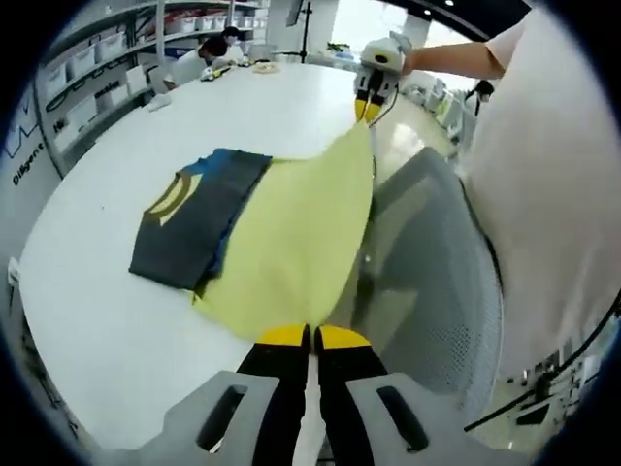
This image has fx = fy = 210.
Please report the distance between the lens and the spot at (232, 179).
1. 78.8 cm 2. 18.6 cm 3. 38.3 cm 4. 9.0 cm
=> 3
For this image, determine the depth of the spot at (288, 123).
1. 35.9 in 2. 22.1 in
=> 2
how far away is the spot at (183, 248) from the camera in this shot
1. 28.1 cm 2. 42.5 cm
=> 1
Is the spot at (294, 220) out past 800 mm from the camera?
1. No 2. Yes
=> 1
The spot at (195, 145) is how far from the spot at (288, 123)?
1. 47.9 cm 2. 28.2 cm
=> 2
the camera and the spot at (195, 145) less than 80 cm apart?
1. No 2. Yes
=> 2
